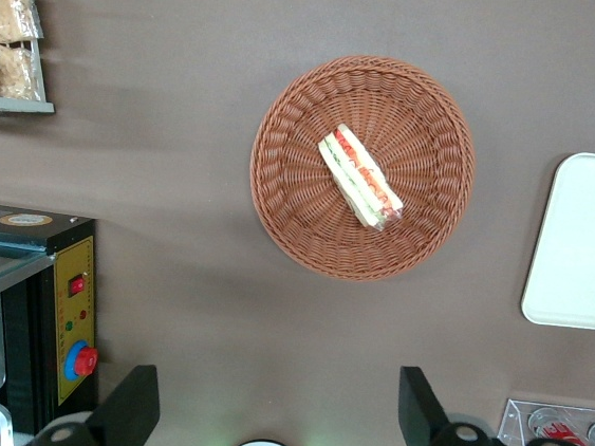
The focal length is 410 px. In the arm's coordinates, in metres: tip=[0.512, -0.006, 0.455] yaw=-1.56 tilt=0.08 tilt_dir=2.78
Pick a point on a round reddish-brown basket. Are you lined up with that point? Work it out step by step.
Round reddish-brown basket: pixel (289, 204)
Going straight down, the gripper lands at: (311, 203)
Gap right in the picture ~ -0.031 m
Gap up in the picture ~ 0.000 m
Picture right, in the arm's axes = (cos(yaw), sin(yaw)) = (cos(-1.56), sin(-1.56)) = (0.011, -1.000)
Picture up, in the arm's axes = (-sin(yaw), cos(yaw)) = (1.000, 0.011)
Move = gap right * picture right + gap up * picture up = -0.031 * (0.011, -1.000) + 0.000 * (1.000, 0.011) = (0.000, 0.031) m
Target = tip + move = (0.512, -0.006) + (0.000, 0.031) = (0.512, 0.025) m
Length of the move = sqrt(0.000**2 + 0.031**2) = 0.031 m
Lined up (within 0.02 m)? 0.031 >= 0.02, so no
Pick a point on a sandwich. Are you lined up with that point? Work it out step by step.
Sandwich: pixel (359, 178)
Going straight down, the gripper lands at: (311, 203)
Gap right in the picture ~ 0.062 m
Gap up in the picture ~ 0.044 m
Picture right, in the arm's axes = (cos(yaw), sin(yaw)) = (cos(-1.56), sin(-1.56)) = (0.011, -1.000)
Picture up, in the arm's axes = (-sin(yaw), cos(yaw)) = (1.000, 0.011)
Move = gap right * picture right + gap up * picture up = 0.062 * (0.011, -1.000) + 0.044 * (1.000, 0.011) = (0.045, -0.062) m
Target = tip + move = (0.512, -0.006) + (0.045, -0.062) = (0.557, -0.068) m
Length of the move = sqrt(0.045**2 + (-0.062)**2) = 0.077 m
Lined up (within 0.02 m)? 0.077 >= 0.02, so no
